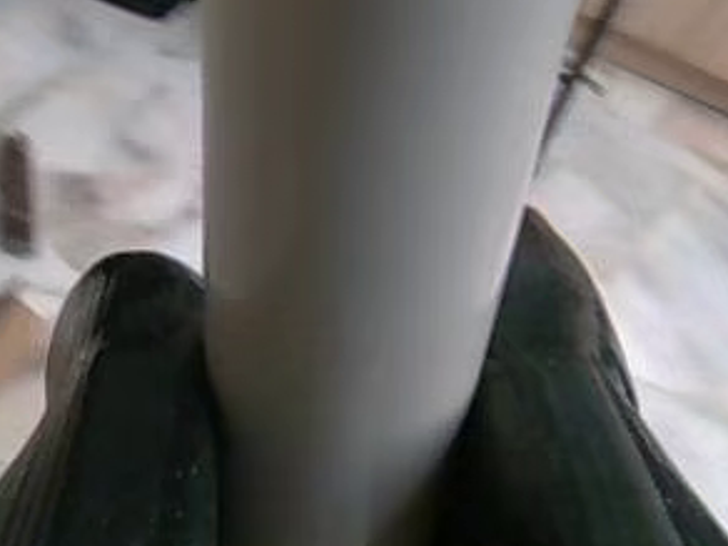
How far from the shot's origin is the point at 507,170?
2.50 inches

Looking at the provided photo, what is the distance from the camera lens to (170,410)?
7.0cm

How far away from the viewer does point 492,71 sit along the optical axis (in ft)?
0.196

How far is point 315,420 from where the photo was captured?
2.76 inches

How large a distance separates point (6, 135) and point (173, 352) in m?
1.053

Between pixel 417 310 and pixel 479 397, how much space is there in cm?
1.5

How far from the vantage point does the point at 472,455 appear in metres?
0.077

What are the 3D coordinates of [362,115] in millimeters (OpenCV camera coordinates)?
(0, -9, 59)

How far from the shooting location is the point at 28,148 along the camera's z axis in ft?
3.459

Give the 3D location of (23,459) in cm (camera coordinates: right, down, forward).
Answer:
(-2.5, 1.4, 7.2)

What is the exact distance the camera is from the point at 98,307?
0.083m

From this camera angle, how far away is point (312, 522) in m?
0.076

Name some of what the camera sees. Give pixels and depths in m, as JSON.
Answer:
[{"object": "broom handle", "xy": [345, 108], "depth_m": 0.058}]
